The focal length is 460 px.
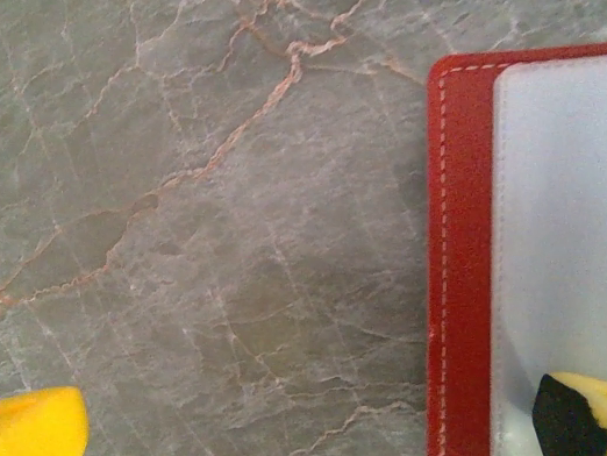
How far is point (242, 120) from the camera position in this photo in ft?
0.389

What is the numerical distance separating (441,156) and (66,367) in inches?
5.04

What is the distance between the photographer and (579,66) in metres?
0.092

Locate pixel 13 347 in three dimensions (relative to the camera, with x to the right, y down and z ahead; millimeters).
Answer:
(-96, 39, 149)

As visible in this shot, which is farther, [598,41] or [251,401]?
[251,401]

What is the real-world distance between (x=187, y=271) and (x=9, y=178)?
0.069 metres

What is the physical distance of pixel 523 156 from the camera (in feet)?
0.314

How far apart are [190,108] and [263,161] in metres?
0.025

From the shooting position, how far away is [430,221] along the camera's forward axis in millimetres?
104

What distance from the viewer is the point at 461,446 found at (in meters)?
0.106

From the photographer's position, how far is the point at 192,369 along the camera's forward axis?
0.129 m

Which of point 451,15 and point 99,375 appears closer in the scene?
point 451,15

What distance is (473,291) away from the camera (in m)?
0.101

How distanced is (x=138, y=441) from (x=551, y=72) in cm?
14.6

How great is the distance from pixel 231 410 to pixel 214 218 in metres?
0.054

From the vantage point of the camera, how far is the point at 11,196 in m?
0.144

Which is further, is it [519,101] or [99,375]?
[99,375]

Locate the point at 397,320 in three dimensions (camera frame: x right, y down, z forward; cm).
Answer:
(2.3, 2.2, 11.1)

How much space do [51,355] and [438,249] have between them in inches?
4.86

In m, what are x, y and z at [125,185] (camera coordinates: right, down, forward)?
(-0.051, -0.012, 0.131)

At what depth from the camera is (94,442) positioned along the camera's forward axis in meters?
0.142
